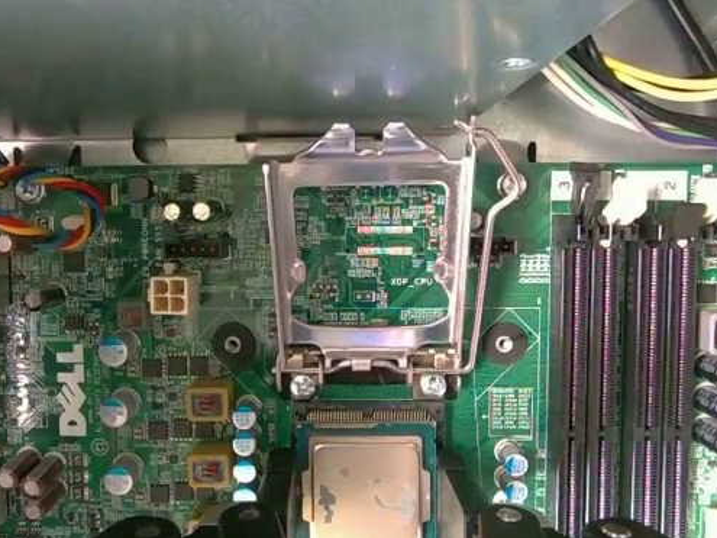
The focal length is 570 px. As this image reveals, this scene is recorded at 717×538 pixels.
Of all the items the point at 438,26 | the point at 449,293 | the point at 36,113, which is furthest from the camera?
the point at 449,293

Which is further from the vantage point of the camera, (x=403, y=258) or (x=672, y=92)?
(x=403, y=258)

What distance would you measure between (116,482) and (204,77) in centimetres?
11.4

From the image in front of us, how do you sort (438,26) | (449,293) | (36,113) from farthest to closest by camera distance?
(449,293)
(36,113)
(438,26)

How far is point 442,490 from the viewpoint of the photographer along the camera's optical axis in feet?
0.474

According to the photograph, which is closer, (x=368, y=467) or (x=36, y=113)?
(x=36, y=113)

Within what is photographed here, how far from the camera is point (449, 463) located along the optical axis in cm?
14.9

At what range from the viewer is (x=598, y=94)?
14.3cm

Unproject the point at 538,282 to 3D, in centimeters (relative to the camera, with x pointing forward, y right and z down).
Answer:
(15.9, 4.9, 0.4)

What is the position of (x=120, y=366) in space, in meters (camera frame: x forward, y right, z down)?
(0.157, -0.066, 0.027)

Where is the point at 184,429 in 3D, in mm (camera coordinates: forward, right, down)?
(158, -48, 45)

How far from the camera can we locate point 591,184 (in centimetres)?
14.6

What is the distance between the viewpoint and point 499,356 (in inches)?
6.32

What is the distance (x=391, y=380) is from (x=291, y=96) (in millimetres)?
84

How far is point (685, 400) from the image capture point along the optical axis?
0.158 metres

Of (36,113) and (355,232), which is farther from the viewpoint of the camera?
(355,232)

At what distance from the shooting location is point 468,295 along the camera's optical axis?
155mm

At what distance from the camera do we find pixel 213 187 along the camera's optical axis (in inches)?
6.04

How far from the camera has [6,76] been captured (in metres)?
0.090

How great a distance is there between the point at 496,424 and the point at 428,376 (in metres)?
0.024

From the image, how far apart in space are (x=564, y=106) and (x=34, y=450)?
17.9 cm

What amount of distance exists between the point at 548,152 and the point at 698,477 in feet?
0.330
